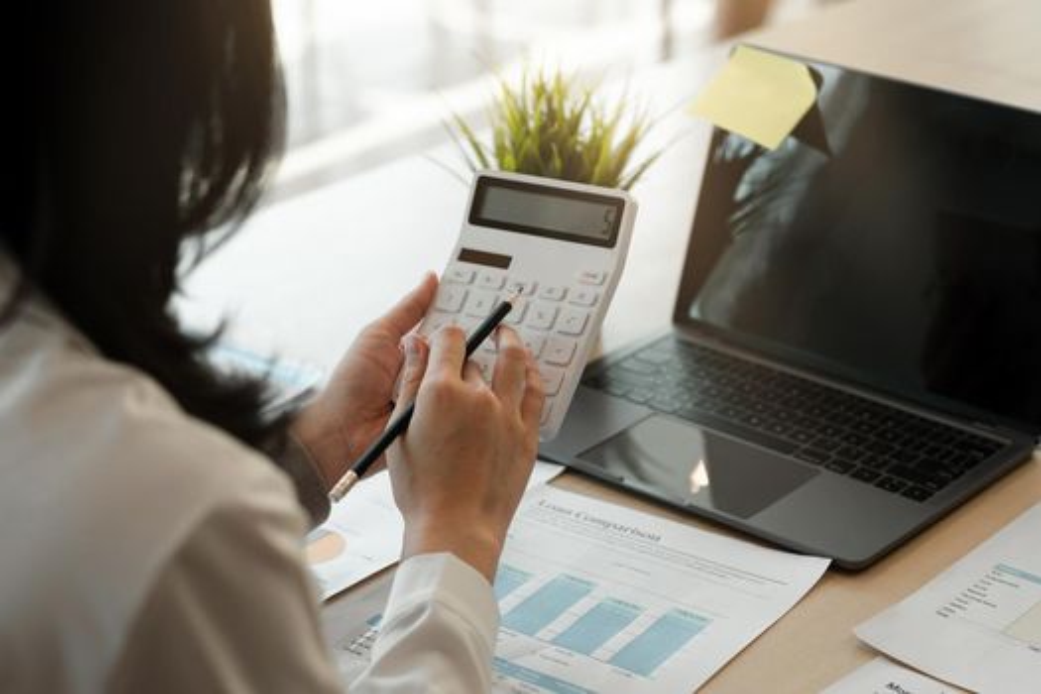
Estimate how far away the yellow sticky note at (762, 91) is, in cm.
165.5
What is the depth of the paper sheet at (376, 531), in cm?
149.3
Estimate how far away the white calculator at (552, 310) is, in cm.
150.2
